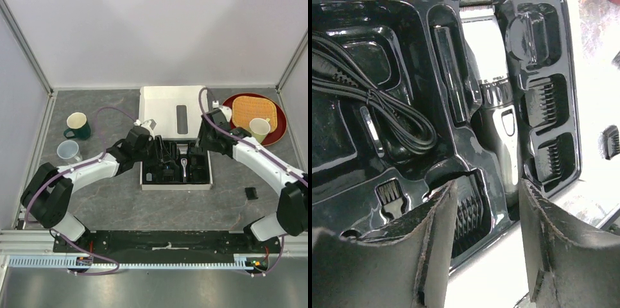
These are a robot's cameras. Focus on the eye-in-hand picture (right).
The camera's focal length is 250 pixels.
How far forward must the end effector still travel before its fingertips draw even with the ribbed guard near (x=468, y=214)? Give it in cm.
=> That'd be 1.2 centimetres.
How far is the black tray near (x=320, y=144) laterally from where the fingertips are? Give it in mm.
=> About 110 millimetres left.
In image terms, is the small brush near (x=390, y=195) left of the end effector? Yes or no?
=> yes
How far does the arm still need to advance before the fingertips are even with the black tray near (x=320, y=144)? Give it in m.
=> Approx. 0.029 metres.
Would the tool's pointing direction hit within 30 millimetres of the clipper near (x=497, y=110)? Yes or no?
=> yes
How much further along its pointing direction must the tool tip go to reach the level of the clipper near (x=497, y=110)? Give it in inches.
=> Still 3.1 inches.
